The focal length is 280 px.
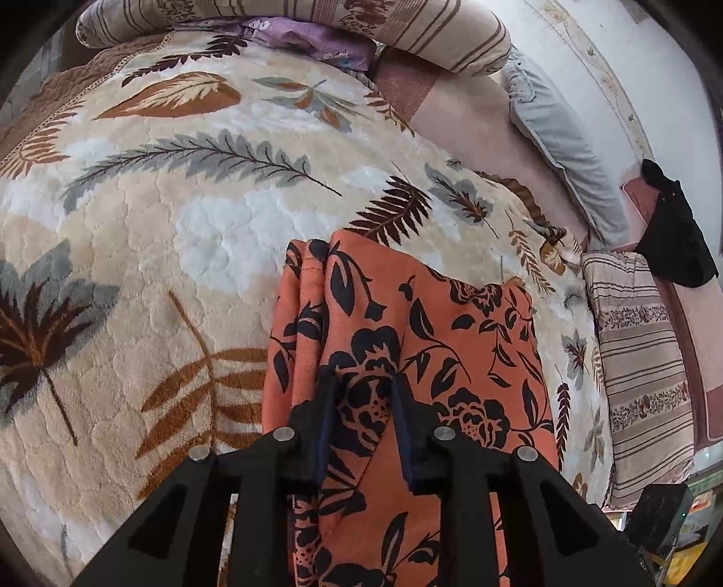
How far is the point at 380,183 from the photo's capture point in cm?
28.4

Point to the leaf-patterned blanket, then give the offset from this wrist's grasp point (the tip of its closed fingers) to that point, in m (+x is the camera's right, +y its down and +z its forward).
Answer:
(181, 217), offset (-0.122, -0.098, 0.022)

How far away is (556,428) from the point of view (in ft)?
0.977

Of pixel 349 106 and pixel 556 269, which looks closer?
pixel 349 106

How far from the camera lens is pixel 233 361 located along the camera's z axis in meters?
0.140

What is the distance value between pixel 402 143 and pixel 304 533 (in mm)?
460

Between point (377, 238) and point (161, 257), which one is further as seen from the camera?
point (377, 238)

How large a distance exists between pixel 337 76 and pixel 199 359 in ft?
1.480

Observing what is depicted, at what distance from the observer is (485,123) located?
0.418 meters

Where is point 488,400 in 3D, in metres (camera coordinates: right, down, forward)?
(0.082, 0.058, 0.159)

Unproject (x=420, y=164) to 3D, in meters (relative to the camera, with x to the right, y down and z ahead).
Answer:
(0.091, -0.219, 0.368)

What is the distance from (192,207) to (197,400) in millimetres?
130

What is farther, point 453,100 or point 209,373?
point 453,100

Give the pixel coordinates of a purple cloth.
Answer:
[307, 40]

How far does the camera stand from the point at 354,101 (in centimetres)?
34.5

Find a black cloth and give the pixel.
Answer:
[673,230]

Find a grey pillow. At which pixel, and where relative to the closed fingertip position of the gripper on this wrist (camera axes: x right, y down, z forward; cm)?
[560, 135], offset (38.8, -37.6, 22.0)

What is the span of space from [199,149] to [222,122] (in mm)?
51

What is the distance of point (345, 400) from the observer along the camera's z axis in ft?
0.377

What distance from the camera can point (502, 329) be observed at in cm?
20.8

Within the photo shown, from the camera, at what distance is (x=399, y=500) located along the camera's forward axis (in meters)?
0.104
